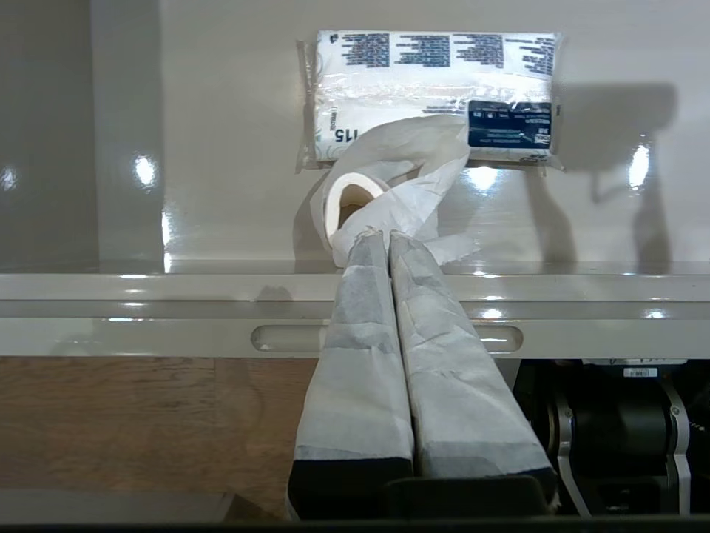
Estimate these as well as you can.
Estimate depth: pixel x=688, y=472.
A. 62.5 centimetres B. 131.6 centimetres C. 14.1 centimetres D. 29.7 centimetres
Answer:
A.
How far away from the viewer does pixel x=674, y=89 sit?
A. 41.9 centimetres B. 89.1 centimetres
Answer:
A.
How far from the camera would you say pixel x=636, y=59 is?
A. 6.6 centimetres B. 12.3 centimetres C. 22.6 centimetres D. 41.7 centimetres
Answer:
D.
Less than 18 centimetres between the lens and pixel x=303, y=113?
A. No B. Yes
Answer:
A.
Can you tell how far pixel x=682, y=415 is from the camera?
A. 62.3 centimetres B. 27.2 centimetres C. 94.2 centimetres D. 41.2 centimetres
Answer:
A.
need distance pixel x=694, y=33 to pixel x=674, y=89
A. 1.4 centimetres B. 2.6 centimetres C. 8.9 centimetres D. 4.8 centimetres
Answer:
D.
